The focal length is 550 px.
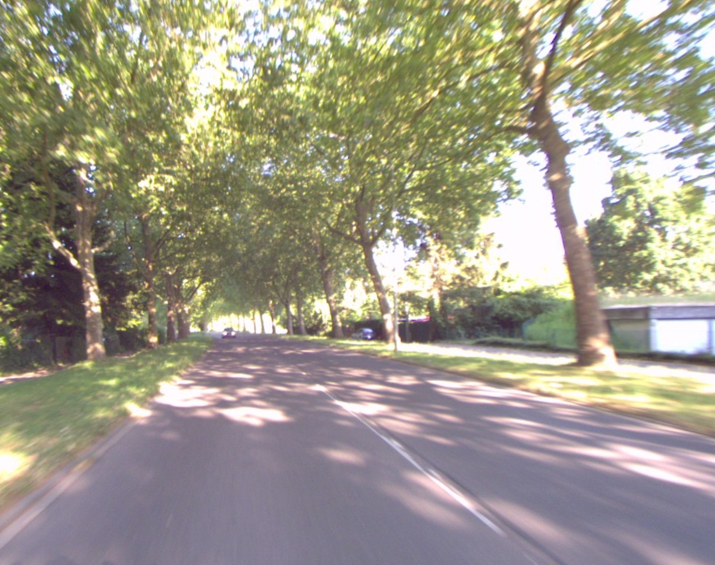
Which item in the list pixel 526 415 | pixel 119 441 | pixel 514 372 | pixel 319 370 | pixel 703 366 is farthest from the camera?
pixel 703 366

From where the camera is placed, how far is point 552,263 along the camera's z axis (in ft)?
153

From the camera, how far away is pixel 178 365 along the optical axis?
18881mm

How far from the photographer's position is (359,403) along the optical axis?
422 inches

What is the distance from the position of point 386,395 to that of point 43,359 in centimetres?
2342

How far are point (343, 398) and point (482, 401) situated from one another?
266 centimetres

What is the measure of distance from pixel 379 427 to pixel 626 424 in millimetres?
3587

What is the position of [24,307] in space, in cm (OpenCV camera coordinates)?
(-1753, 123, 2593)

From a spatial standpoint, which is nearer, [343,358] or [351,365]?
[351,365]

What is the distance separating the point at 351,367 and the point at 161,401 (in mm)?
8583

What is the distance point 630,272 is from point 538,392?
4955 centimetres

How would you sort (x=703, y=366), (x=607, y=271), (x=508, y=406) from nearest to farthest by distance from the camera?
(x=508, y=406) < (x=703, y=366) < (x=607, y=271)

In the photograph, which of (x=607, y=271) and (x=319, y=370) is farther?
(x=607, y=271)

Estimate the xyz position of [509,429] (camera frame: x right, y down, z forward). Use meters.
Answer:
(2.12, 2.17, 8.44)

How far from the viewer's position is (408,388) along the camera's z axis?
42.8ft

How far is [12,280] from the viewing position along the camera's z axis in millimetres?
24349

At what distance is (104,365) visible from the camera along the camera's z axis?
18.9 meters

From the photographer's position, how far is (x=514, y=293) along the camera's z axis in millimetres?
43659

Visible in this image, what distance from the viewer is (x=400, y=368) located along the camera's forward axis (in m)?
18.0

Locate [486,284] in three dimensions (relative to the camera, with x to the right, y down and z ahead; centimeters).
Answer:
(851, 36, 4114)

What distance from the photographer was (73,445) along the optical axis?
256 inches

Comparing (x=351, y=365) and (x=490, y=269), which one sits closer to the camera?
(x=351, y=365)

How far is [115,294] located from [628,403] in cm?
3058
